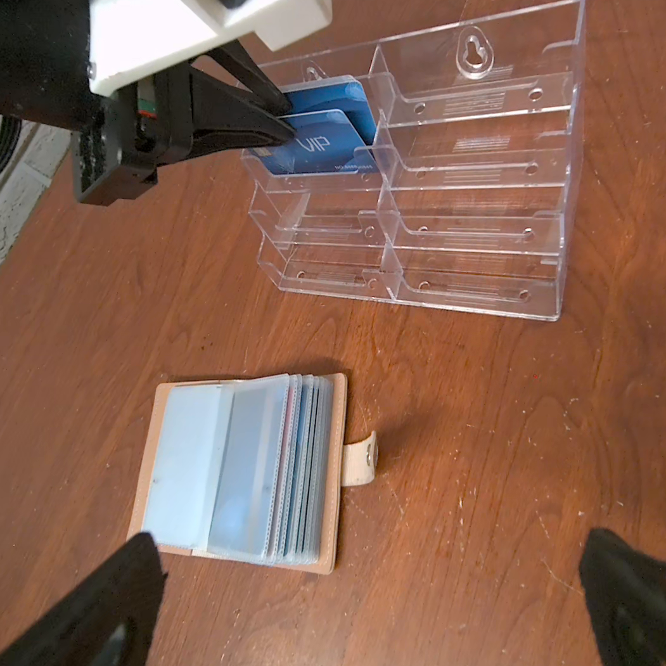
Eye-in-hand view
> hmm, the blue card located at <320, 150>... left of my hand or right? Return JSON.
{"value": "left"}
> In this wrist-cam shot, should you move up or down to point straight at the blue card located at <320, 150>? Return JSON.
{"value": "up"}
